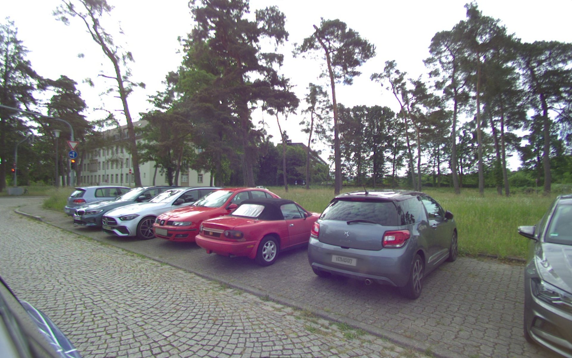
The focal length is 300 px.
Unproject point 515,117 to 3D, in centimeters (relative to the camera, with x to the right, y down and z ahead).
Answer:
(3183, -805, 4040)

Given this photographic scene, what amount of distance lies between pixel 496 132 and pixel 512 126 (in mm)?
4346

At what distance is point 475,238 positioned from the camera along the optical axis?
694 cm

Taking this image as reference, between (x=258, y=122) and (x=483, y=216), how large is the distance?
41.6ft

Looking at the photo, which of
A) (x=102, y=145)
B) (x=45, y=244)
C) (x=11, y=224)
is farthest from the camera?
(x=102, y=145)

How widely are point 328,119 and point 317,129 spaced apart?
11.6 feet

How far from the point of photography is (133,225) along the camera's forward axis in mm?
8158

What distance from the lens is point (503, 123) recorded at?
125 feet

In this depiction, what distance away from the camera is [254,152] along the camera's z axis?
19603 mm

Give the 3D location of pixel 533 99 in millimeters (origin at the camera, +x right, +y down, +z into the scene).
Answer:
(33550, -10157, 39555)

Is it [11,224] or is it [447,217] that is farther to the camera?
[11,224]

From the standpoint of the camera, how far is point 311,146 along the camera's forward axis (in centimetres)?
5944

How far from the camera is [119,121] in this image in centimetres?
2899

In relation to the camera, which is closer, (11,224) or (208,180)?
(11,224)

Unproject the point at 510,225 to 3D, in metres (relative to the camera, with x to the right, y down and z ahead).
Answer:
(6.67, 1.34, 8.68)

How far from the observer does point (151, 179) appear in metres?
63.3

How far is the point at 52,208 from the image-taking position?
17072mm

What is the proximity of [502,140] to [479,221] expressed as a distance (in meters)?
47.1

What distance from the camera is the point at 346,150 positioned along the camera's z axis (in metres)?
53.0

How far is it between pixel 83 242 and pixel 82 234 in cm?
132

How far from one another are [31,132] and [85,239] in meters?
42.2

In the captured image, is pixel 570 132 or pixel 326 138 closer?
pixel 570 132

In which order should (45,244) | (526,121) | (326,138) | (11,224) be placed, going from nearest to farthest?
(45,244) → (11,224) → (526,121) → (326,138)
